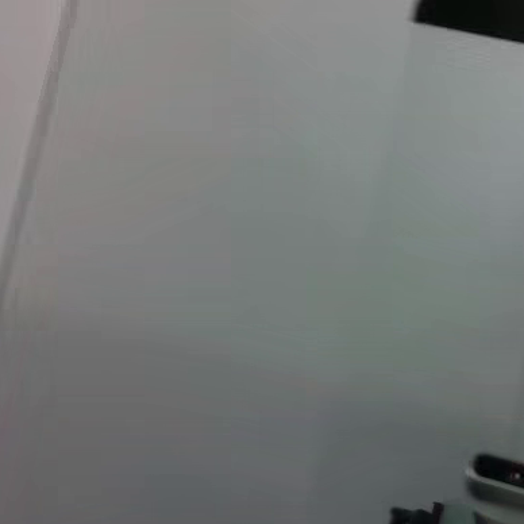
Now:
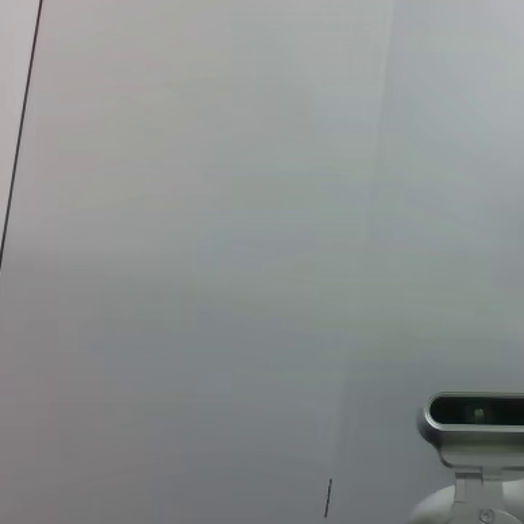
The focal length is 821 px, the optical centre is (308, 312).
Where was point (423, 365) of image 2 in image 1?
[396, 425]
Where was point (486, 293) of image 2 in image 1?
[461, 358]
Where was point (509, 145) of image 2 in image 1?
[491, 215]
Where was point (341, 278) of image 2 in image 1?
[324, 349]
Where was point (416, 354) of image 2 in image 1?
[390, 414]
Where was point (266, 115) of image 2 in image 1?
[262, 187]
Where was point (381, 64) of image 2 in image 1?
[375, 144]
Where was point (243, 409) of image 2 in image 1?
[221, 472]
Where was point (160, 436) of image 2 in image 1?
[137, 495]
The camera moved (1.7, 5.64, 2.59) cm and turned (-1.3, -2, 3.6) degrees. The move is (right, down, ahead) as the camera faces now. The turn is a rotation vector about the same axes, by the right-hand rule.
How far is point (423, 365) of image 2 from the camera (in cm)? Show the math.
Match in image 1: (396, 425)
Lens distortion: small
Corrected for the turn = (396, 425) rotated by (1.3, 2, -3.6) degrees = (431, 400)
Parallax in y = 400 − 365 = 35 px
Pixels from centre = 400 − 312 = 88 px
Depth = (focal length × move down − pixels from centre × move ahead) ÷ parallax = (821 × 5.64 − 88 × 2.59) ÷ 35 = (4630.44 − 227.92) ÷ 35 = 4402.52 ÷ 35 = 125.8 cm
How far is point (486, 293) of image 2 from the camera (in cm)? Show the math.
Match in image 1: (461, 358)
Lens distortion: small
Corrected for the turn = (461, 358) rotated by (1.3, 2, -3.6) degrees = (493, 329)
Parallax in y = 329 − 293 = 36 px
Pixels from centre = 329 − 312 = 17 px
Depth = (focal length × move down − pixels from centre × move ahead) ÷ parallax = (821 × 5.64 − 17 × 2.59) ÷ 36 = (4630.44 − 44.03) ÷ 36 = 4586.41 ÷ 36 = 127.4 cm
